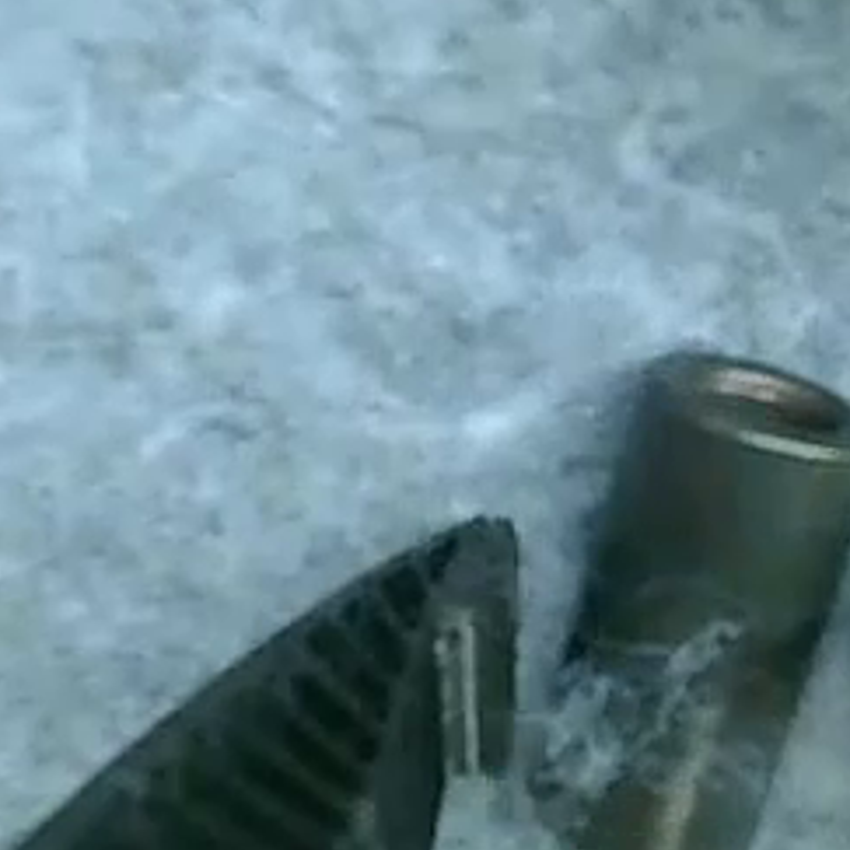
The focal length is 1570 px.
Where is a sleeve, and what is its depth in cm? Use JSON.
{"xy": [711, 536], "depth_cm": 10.8}
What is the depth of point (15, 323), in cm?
12.2
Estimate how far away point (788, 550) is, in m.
0.11
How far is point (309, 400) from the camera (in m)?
0.12
